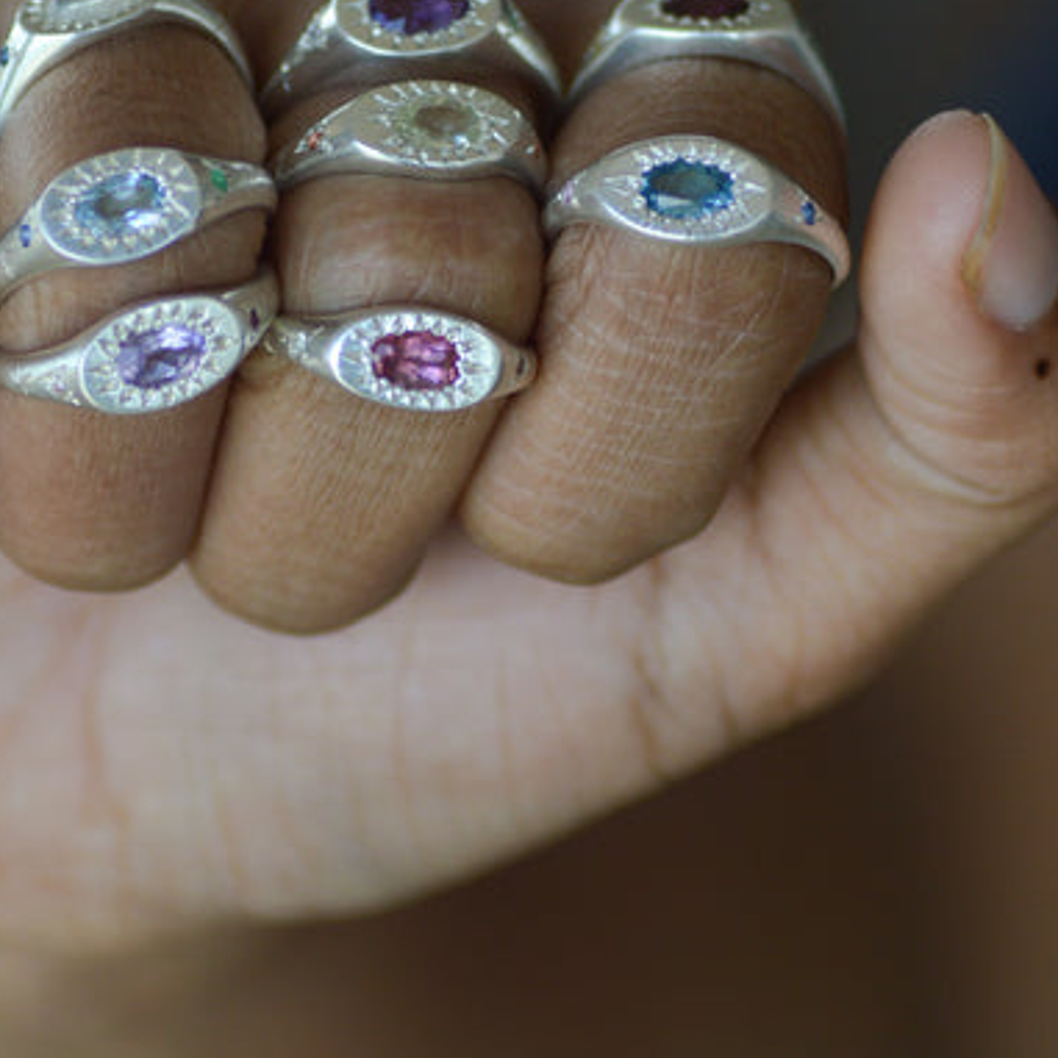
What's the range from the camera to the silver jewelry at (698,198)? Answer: 244 mm.
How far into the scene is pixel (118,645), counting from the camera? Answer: 300 mm.
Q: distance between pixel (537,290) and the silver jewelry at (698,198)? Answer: 13 mm.
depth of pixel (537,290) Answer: 248 mm.
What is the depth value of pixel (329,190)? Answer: 249 mm.
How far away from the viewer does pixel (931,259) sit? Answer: 246 mm.
